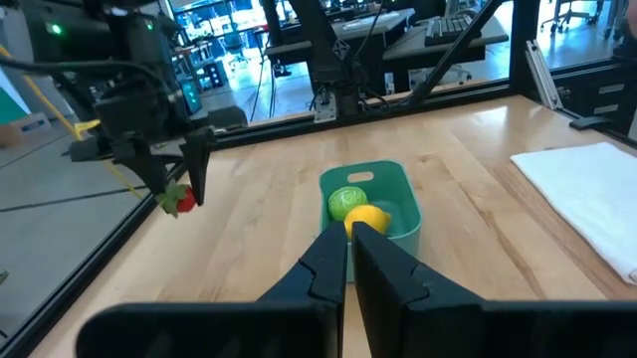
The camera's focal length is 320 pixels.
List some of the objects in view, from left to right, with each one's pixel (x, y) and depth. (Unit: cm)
1. cardboard box: [15, 132], 465.1 cm
2. office chair: [233, 44], 435.8 cm
3. green lime: [344, 199], 37.8 cm
4. green plastic bin: [386, 185], 41.2 cm
5. black keyboard: [446, 30], 100.2 cm
6. office chair: [558, 21], 405.5 cm
7. white cloth: [593, 187], 35.9 cm
8. black drawer cabinet: [615, 99], 67.3 cm

